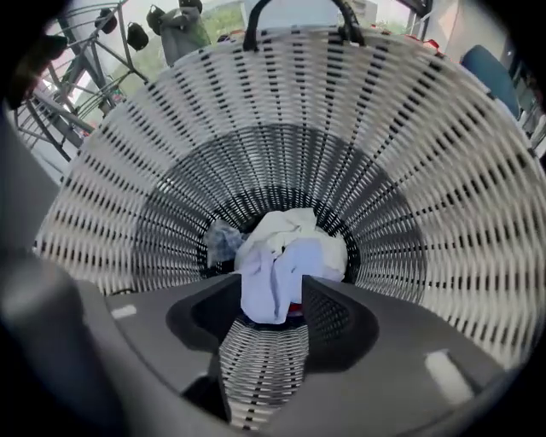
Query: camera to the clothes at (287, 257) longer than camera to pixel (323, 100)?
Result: yes
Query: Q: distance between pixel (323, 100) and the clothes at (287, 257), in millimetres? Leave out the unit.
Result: 248
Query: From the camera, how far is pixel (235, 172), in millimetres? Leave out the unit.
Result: 269
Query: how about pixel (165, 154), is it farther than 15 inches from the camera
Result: no
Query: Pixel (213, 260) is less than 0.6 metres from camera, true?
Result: yes
